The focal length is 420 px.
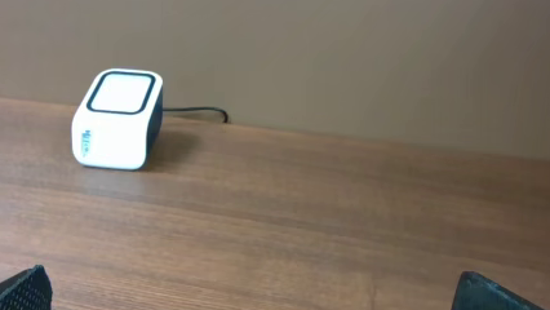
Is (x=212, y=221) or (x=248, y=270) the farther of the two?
(x=212, y=221)

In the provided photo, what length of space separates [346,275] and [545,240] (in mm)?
232

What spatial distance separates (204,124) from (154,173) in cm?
15.6

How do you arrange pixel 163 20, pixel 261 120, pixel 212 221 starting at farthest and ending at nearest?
pixel 261 120
pixel 163 20
pixel 212 221

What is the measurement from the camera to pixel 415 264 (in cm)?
40.1

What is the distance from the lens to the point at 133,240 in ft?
1.28

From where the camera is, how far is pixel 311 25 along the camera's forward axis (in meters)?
0.57

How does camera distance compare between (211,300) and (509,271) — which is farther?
(509,271)

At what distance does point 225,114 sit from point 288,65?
0.12 metres

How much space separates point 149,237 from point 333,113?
340 millimetres

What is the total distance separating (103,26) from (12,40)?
0.516 feet

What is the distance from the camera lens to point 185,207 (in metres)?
0.44

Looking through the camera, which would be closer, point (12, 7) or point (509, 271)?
point (509, 271)

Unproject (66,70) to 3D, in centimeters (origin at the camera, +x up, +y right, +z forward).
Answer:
(13.2, -32.7, 63.1)

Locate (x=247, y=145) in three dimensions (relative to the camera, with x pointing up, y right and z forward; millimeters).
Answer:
(14, -40, 588)

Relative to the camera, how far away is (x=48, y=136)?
21.94 inches

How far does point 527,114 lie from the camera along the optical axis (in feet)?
1.98

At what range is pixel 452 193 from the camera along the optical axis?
52.4 cm

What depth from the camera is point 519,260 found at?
0.42m

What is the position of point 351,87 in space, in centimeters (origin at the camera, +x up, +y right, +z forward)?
(9.8, 10.9, 60.6)

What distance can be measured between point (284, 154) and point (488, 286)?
0.49 meters

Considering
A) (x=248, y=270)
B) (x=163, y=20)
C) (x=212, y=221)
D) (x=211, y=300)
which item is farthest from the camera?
(x=163, y=20)

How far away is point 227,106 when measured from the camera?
0.64m
